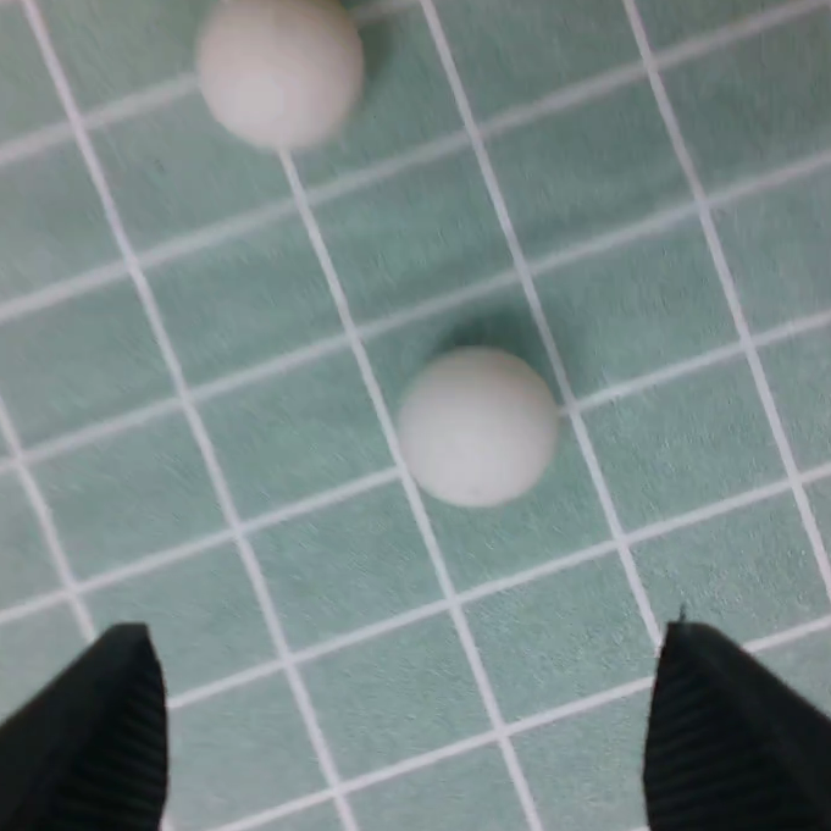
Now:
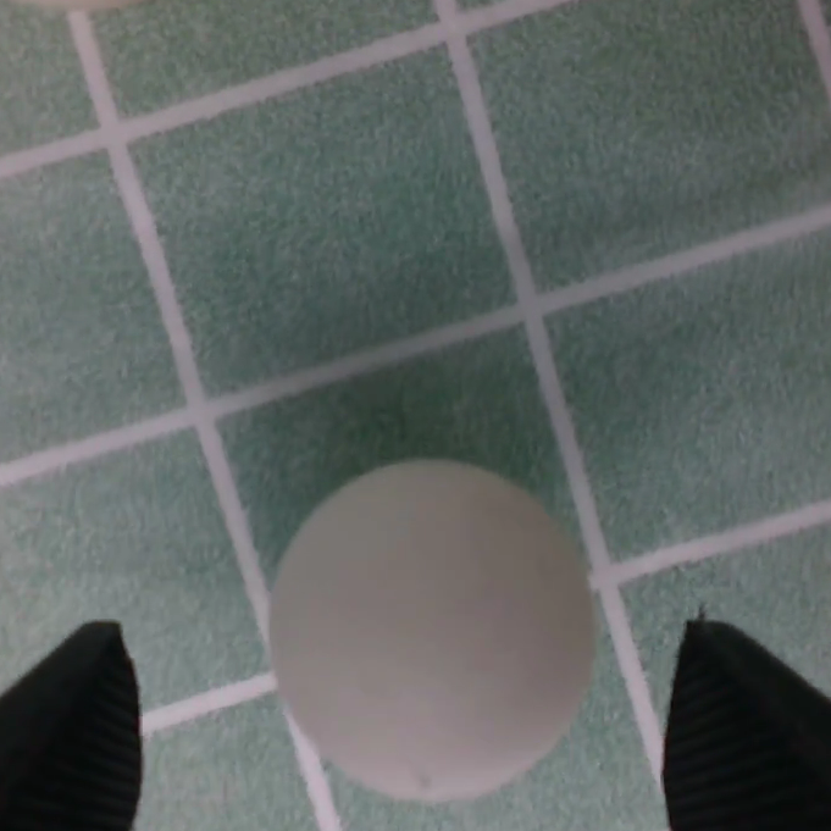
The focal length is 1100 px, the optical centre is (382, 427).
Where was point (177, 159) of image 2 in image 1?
[335, 210]
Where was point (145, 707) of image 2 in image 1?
[333, 494]
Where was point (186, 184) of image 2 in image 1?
[340, 218]
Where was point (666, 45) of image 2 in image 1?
[587, 129]
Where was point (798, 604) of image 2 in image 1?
[676, 420]
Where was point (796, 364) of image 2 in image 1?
[667, 292]
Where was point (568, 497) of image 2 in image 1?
[549, 370]
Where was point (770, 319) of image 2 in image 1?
[651, 269]
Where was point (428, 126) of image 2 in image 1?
[465, 179]
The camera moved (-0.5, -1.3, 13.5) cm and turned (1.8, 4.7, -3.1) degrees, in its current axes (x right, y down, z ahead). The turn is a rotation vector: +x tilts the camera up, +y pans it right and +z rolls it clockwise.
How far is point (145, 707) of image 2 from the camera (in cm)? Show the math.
Same point in image 1: (333, 494)
Lens distortion: small
Without the rotation = (333, 494) rotated by (-1.8, -4.7, 3.1) degrees = (237, 524)
Disparity in y = 524 - 707 = -183 px
Pixels from centre = 524 - 427 = 97 px
Depth = (focal length * move down - pixels from centre * move ahead) / disparity = (1100 * (-1.3) - 97 * 13.5) / (-183) = (-1430 - 1309.5) / (-183) = -2739.5 / (-183) = 15.0 cm
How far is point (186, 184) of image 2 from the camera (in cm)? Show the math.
Same point in image 1: (340, 218)
Lens distortion: small
Without the rotation = (340, 218) rotated by (-1.8, -4.7, 3.1) degrees = (260, 248)
Disparity in x = 260 - 186 = 74 px
Pixels from centre = 260 - 382 = -122 px
Depth = (focal length * move right - pixels from centre * move ahead) / disparity = (1100 * (-0.5) - (-122) * 13.5) / 74 = (-550 - (-1647)) / 74 = 1097 / 74 = 14.8 cm
